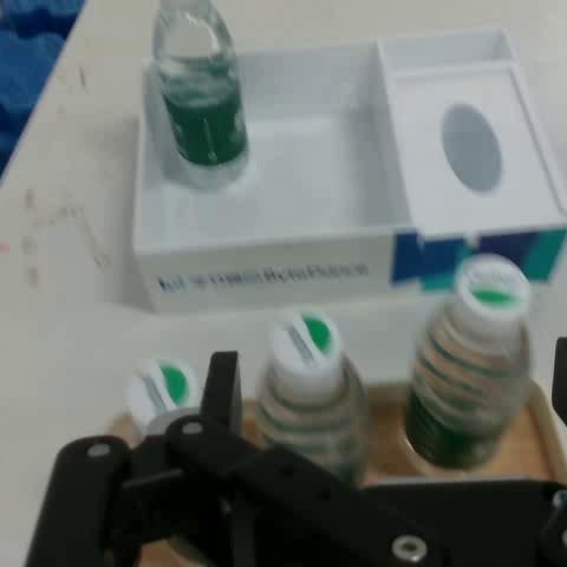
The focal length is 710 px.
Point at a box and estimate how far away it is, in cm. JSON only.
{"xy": [404, 162], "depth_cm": 51.3}
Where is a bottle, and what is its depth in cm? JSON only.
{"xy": [469, 384], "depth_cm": 35.3}
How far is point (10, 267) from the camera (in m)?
0.583
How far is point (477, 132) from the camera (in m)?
0.528
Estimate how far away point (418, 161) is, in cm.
51.7
